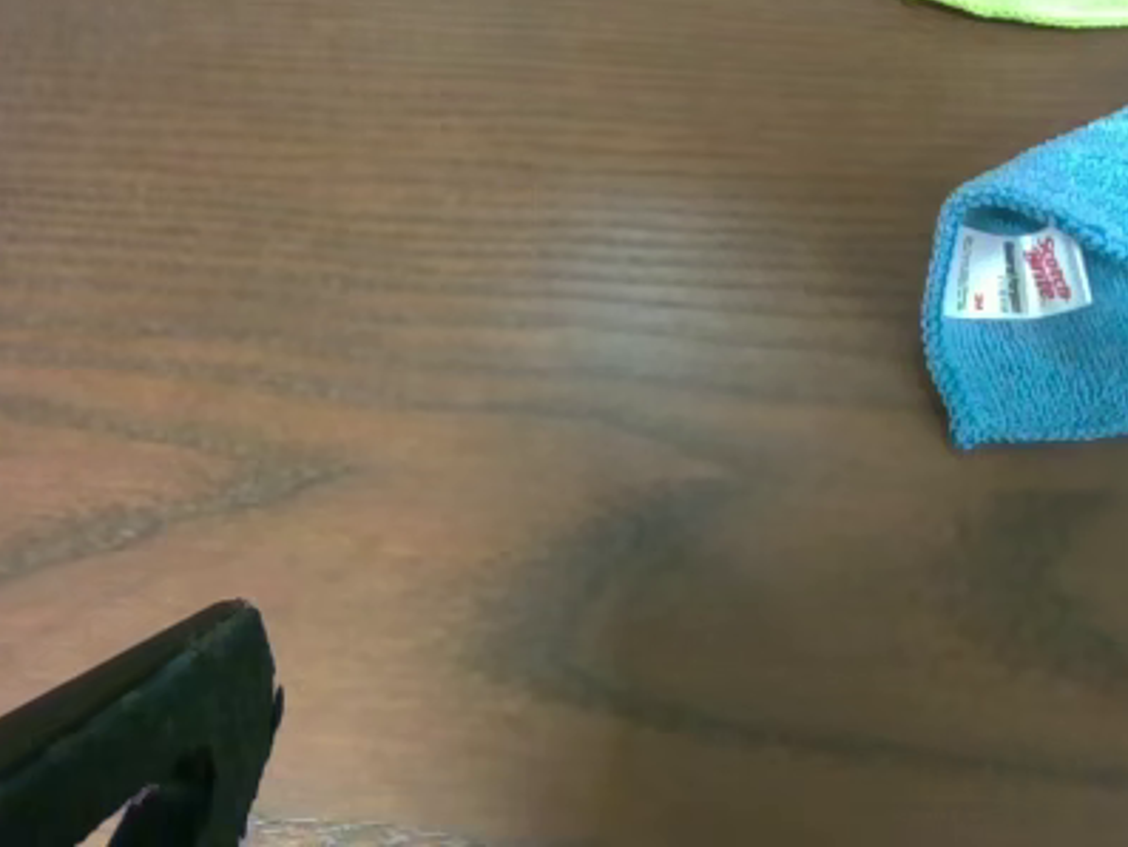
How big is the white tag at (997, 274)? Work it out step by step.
Real size: about 2.9 cm
Edges: (947, 274), (1086, 274)
Size in the image = 1086 - 947 = 139 px
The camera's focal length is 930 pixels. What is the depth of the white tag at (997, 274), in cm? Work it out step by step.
Depth = focal length * real size / size in the image = 930 * 2.9 / 139 = 19.4 cm
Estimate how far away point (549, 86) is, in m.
0.236
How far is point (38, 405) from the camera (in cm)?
18.8
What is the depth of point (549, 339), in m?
0.204
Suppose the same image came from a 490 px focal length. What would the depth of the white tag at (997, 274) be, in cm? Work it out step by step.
Depth = focal length * real size / size in the image = 490 * 2.9 / 139 = 10.2 cm
